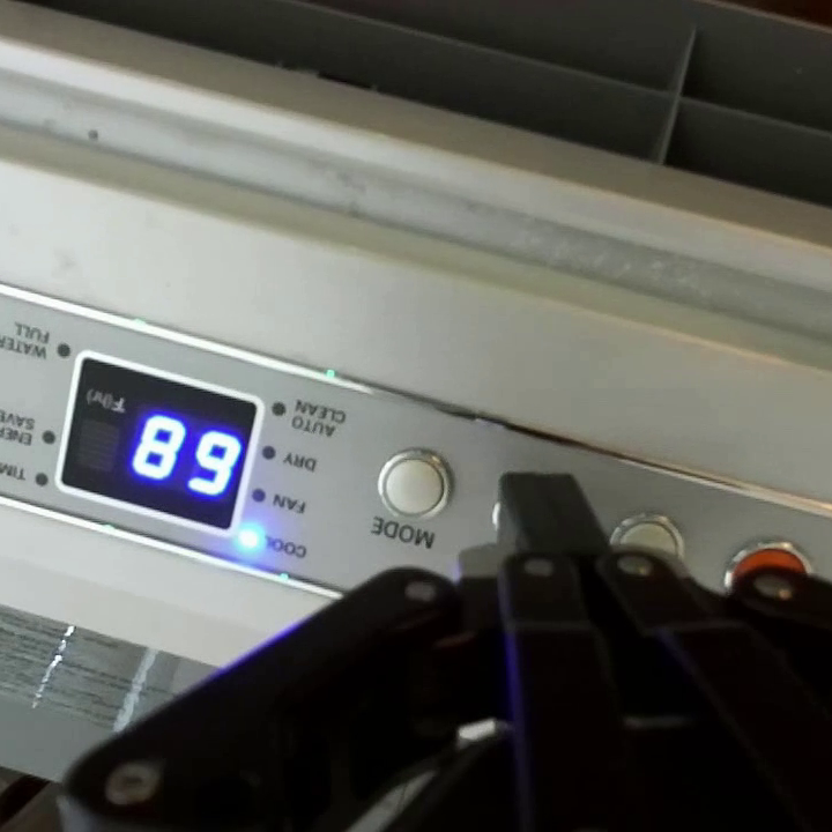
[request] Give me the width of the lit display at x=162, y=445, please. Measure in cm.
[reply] 4.1
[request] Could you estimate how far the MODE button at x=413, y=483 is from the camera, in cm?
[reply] 18.2
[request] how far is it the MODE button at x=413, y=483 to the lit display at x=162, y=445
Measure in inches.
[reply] 2.2
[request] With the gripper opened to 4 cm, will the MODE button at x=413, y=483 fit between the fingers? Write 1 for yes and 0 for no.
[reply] 1
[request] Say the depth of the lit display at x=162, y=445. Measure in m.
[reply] 0.187
